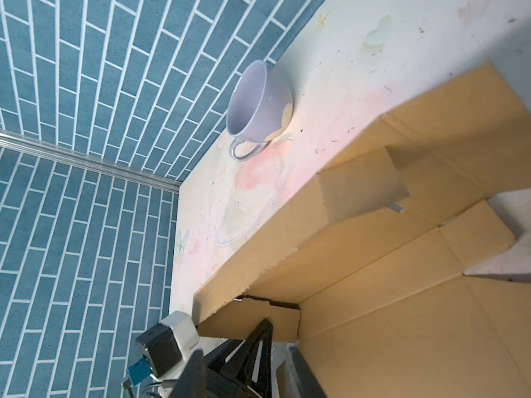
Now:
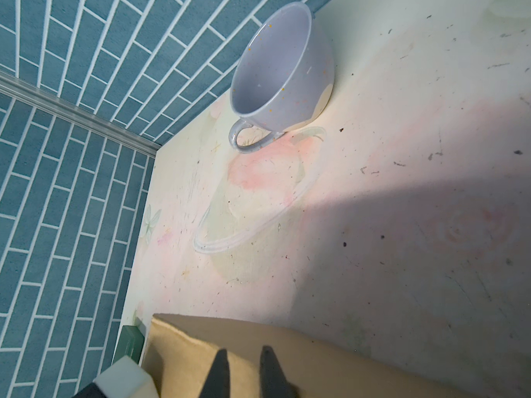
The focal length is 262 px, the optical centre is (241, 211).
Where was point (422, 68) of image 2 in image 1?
[339, 81]
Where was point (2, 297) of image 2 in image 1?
[75, 317]
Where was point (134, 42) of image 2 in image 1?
[156, 106]
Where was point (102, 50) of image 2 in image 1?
[133, 117]
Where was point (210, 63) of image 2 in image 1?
[211, 109]
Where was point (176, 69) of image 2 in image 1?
[187, 119]
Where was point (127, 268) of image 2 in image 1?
[167, 286]
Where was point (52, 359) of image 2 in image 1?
[116, 366]
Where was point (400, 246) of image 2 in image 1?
hidden
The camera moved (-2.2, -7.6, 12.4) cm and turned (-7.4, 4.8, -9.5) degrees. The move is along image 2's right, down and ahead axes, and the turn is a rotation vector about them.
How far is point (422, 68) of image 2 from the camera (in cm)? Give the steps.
Match in image 1: (339, 81)
Lens distortion: small, but non-square pixels can throw off triangulation
Depth ≈ 22.9 cm
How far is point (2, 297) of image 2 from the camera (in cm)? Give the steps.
Match in image 1: (75, 317)
Lens distortion: small, but non-square pixels can throw off triangulation
Depth ≈ 55.2 cm
